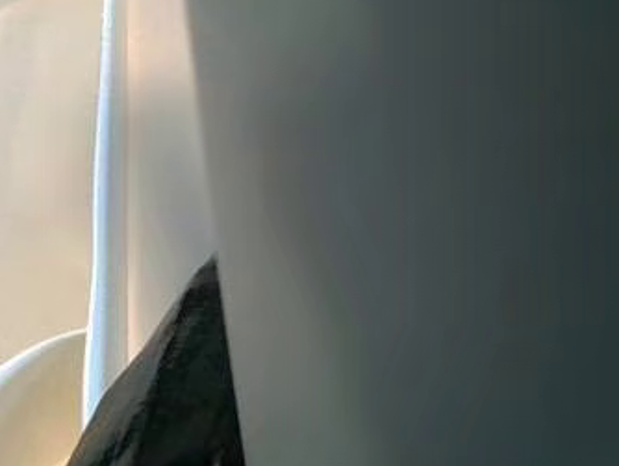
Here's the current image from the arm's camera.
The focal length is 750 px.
The distance between the lens and point (558, 205) is 4.6 centimeters.
Point (456, 82) lies at roughly 4.4 centimeters from the camera.
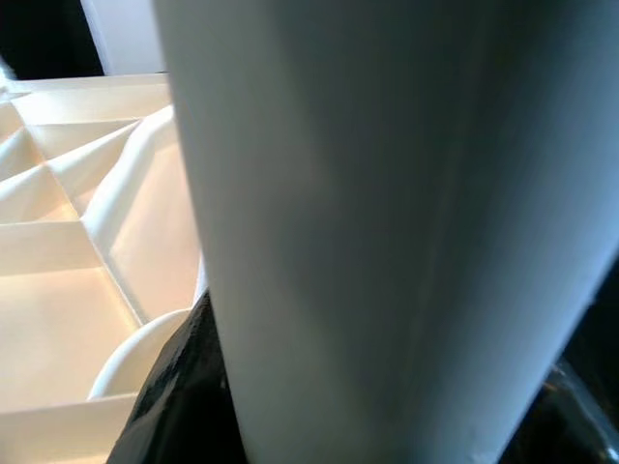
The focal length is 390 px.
The distance between the lens and point (280, 266) is 5.1 centimeters.
Point (252, 66) lies at roughly 4.4 centimeters from the camera.
